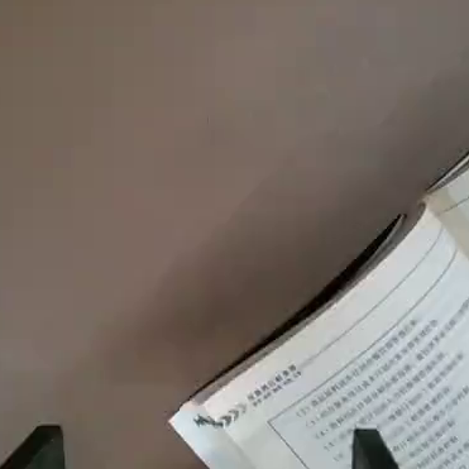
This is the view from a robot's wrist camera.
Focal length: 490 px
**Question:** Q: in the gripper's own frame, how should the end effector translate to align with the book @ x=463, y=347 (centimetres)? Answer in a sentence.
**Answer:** The horizontal and vertical correction to target the book @ x=463, y=347 is 10.6 centimetres to the right and 1.2 centimetres up.

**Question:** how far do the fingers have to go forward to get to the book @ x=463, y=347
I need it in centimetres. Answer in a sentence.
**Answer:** The forward distance from the fingertips along the approach axis to the book @ x=463, y=347 is 6.1 centimetres.

